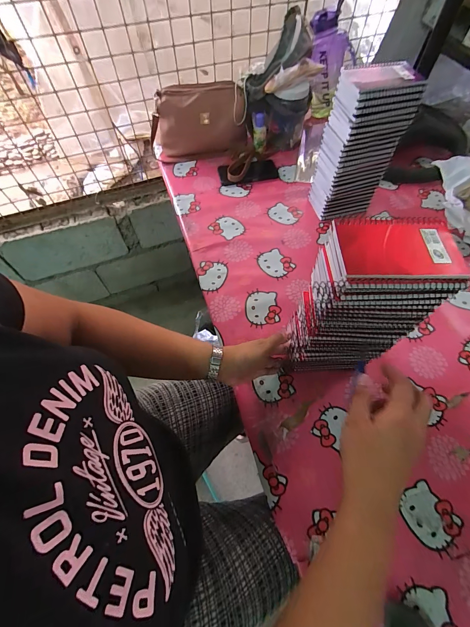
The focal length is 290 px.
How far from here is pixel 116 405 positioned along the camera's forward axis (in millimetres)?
277

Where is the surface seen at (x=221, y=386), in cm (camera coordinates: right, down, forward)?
(-2.7, 14.7, 58.1)

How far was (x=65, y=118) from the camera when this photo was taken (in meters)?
0.801

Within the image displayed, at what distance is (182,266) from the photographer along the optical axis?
4.524ft

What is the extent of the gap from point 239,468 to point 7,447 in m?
1.040

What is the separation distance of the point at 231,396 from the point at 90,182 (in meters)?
0.879

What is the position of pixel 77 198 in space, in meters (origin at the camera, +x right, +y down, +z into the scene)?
(-0.549, -0.403, 1.001)

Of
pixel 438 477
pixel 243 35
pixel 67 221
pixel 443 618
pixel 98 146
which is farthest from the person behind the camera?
pixel 67 221

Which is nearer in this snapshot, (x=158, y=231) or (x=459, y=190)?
(x=459, y=190)

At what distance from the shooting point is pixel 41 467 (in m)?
0.200

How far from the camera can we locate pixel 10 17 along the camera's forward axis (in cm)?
61.6

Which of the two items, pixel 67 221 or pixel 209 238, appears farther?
pixel 67 221

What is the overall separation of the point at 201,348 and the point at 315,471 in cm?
27.0

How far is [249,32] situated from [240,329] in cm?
84.2

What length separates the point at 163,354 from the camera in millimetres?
400

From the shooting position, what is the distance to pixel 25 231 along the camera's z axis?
97.9cm

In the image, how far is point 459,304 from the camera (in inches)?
23.75

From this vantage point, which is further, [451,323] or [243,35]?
[243,35]

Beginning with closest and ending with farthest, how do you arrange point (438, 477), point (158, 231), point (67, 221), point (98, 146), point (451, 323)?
point (438, 477), point (451, 323), point (98, 146), point (67, 221), point (158, 231)

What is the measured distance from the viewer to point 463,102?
107.8cm

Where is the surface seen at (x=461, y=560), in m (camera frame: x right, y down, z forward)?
(0.317, 0.345, 0.402)

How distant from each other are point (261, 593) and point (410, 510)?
24.8 centimetres

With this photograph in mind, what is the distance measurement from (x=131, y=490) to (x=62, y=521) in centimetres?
5.5
